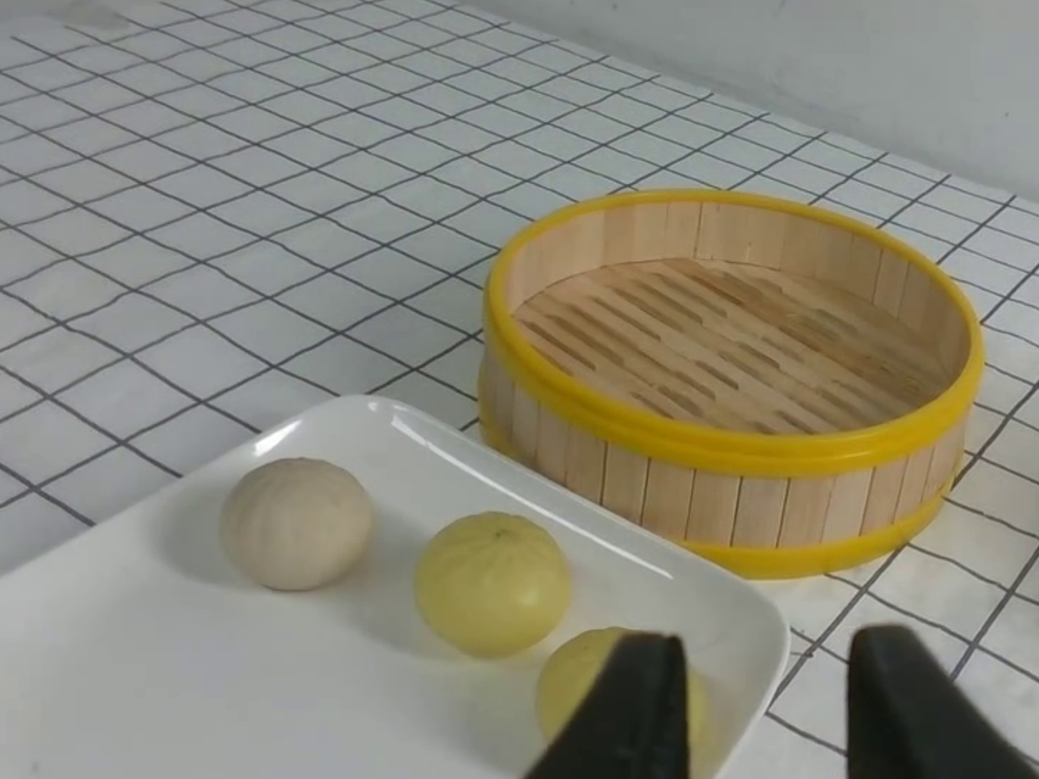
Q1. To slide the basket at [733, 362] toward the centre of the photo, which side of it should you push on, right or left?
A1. Right

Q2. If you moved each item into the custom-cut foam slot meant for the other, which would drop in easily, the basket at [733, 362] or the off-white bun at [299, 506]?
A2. The off-white bun

